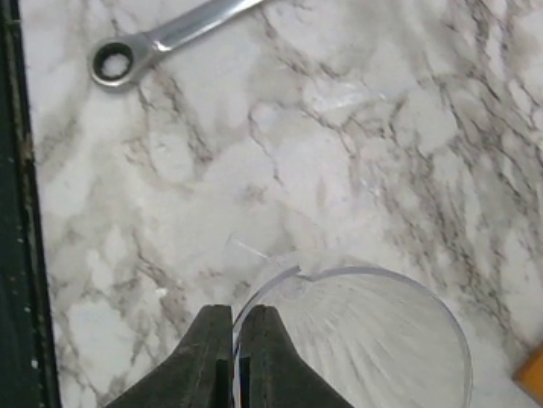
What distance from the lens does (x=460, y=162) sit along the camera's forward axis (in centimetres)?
37.3

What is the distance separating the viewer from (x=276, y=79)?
1.304 feet

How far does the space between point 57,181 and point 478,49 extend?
0.943 ft

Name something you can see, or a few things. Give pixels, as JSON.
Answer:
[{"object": "glass bowl", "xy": [371, 338]}]

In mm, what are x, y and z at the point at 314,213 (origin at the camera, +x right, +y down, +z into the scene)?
(27, 6, 374)

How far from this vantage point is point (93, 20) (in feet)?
1.381

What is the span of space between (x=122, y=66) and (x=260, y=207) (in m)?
0.136

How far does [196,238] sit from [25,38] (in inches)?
7.54

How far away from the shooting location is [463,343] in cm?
34.7

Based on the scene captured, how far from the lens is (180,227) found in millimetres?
380

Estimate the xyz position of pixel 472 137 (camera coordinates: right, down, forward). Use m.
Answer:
(0.125, -0.041, 0.376)

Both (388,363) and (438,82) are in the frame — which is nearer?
(388,363)

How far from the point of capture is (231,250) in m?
0.373

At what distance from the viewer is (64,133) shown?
1.321 ft

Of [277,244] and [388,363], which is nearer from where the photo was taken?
[388,363]

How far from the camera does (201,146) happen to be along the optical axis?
0.391 m

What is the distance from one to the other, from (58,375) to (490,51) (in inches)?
13.47

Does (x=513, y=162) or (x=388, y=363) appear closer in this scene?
(x=388, y=363)
